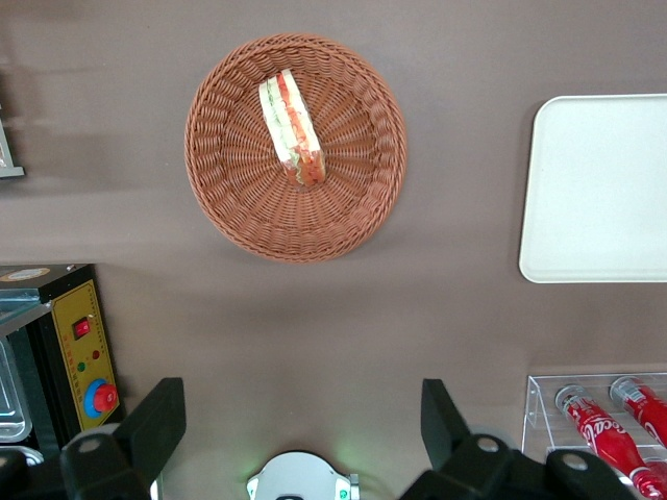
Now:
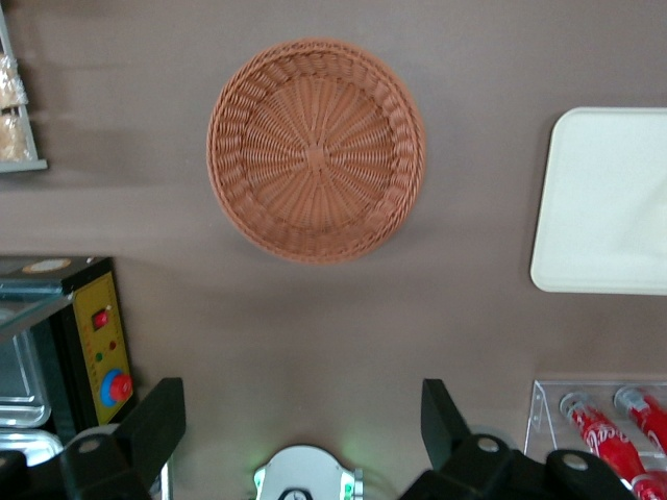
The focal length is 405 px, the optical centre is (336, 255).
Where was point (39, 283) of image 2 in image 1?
[15, 292]
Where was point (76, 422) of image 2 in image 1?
[59, 435]
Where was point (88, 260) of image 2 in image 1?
[68, 268]
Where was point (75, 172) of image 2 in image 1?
[53, 178]
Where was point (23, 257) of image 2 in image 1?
[2, 267]
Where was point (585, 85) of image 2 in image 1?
[565, 73]
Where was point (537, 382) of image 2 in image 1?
[531, 377]
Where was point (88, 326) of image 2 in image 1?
[68, 335]
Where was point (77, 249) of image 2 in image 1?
[57, 257]
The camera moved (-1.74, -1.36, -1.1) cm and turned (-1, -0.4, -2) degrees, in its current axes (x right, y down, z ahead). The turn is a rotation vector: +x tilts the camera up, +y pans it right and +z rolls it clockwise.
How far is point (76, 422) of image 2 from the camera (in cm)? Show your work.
Same point in image 1: (59, 435)
Lens distortion: small
Without the rotation = (59, 435) rotated by (1, 0.4, 2) degrees = (59, 416)
Shift in x = 59 - 76 = -17 px
Pixels from centre = 59 - 336 = -277 px
Depth = (focal length * move right - pixels from centre * move ahead) / shift = (405 * (-1.74) - (-277) * (-1.1)) / (-17) = (-704.7 - 304.7) / (-17) = -1009.4 / (-17) = 59.4 cm
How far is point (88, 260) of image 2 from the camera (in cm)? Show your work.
Same point in image 1: (68, 268)
Lens distortion: small
Without the rotation = (68, 268) rotated by (1, 0.4, 2) degrees = (72, 252)
Shift in x = 72 - 88 = -16 px
Pixels from centre = 72 - 336 = -264 px
Depth = (focal length * move right - pixels from centre * move ahead) / shift = (405 * (-1.74) - (-264) * (-1.1)) / (-16) = (-704.7 - 290.4) / (-16) = -995.1 / (-16) = 62.2 cm
